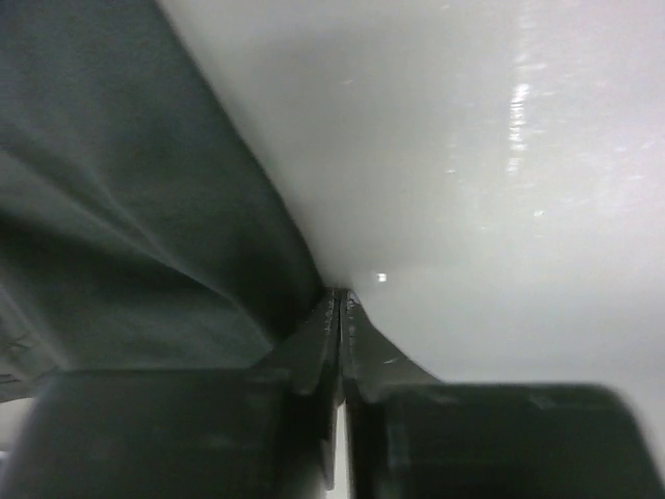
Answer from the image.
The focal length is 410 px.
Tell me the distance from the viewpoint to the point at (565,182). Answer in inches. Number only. 4.3
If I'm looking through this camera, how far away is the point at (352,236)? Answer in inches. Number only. 5.1
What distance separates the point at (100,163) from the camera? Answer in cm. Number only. 11.6
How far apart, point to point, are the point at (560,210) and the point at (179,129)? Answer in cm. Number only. 10.9
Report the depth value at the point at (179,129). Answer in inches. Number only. 4.4
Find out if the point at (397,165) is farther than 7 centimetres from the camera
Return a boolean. true
